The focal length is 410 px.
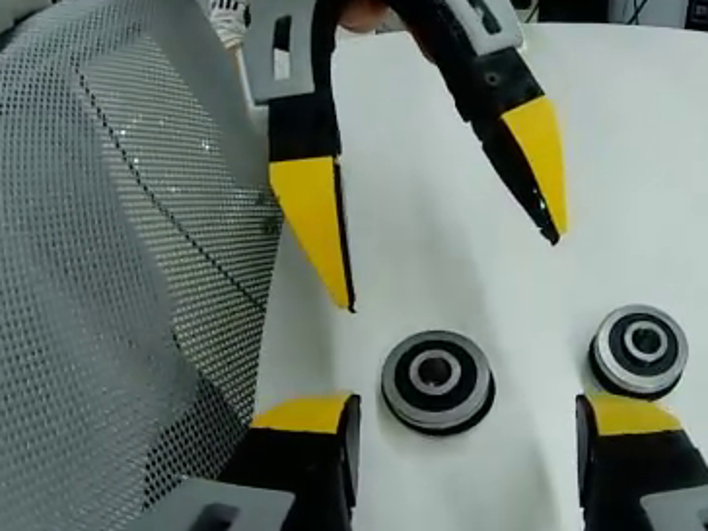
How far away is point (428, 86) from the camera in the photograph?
36.5 centimetres

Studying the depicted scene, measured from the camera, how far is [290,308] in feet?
0.703

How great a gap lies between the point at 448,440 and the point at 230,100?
26.2 centimetres

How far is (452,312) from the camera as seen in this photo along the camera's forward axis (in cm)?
19.0

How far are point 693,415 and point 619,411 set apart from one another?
8.7 centimetres

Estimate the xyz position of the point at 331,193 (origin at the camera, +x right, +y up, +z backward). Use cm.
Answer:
(-0.7, 2.1, -12.1)

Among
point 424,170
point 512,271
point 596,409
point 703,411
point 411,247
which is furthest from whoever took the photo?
point 424,170

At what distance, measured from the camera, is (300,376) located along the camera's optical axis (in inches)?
7.29

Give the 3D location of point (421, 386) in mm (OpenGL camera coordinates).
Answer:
(23, -45, -146)

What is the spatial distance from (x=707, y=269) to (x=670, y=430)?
6.18 inches

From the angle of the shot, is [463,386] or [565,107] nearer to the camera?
[463,386]

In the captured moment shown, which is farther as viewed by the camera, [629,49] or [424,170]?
[629,49]

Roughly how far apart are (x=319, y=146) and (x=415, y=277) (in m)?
0.107

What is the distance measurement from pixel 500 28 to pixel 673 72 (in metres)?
0.392

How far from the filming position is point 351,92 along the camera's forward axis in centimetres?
38.6

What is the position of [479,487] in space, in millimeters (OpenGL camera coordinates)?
(41, -85, -133)

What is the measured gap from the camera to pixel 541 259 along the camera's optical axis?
0.198m

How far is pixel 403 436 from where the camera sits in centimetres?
15.5

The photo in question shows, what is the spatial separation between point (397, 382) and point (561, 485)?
7.4cm

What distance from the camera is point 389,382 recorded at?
154 mm

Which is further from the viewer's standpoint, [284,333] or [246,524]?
[284,333]

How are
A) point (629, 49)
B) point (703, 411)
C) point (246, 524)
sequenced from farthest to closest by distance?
point (629, 49)
point (703, 411)
point (246, 524)

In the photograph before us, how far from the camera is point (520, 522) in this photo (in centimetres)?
12.0
